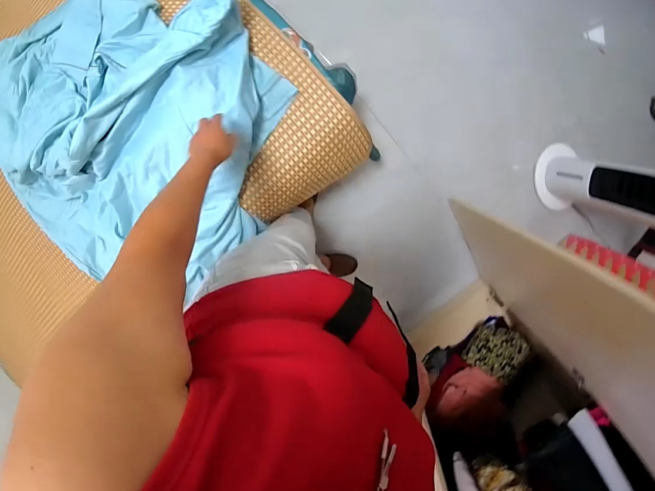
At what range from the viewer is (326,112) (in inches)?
31.05

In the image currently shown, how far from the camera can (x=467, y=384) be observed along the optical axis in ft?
3.980

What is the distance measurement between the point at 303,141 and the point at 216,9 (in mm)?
362

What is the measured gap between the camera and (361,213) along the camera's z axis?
53.64 inches

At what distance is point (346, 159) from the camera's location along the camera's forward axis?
882 mm

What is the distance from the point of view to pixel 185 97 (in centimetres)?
66.4

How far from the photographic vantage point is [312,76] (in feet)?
2.512

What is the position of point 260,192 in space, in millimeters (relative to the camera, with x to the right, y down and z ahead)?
(-161, -127, 854)

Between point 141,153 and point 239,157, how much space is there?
233 millimetres

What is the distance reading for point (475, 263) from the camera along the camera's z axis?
134.5 centimetres

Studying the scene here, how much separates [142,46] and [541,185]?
57.09 inches

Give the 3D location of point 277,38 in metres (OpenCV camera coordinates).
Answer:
(-0.106, -0.487, 0.744)

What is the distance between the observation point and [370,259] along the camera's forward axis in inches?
54.68

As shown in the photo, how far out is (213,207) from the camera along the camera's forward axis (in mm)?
787

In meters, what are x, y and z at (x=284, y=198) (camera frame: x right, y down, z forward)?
(-0.107, -0.117, 0.888)

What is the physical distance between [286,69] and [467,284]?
1.070m

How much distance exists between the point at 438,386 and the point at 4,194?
1717 millimetres
